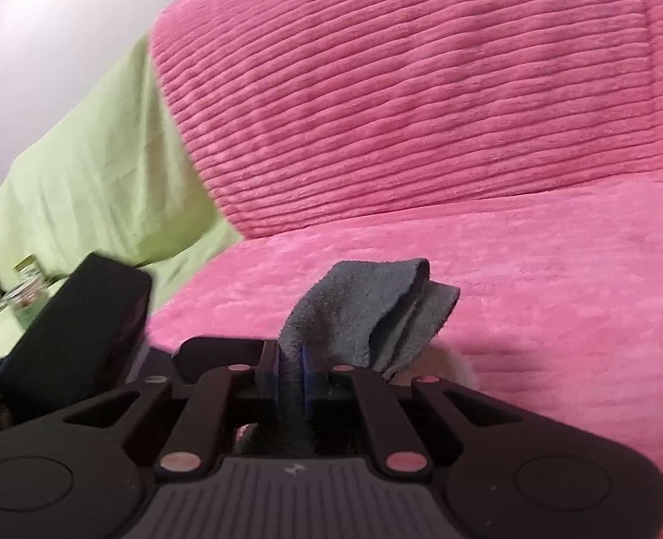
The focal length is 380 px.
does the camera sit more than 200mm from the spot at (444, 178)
yes
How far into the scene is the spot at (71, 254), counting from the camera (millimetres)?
Its depth is about 883mm.
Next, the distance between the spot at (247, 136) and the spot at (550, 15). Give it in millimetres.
Best guess: 426mm.
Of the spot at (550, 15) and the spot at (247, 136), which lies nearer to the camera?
The closer one is the spot at (550, 15).
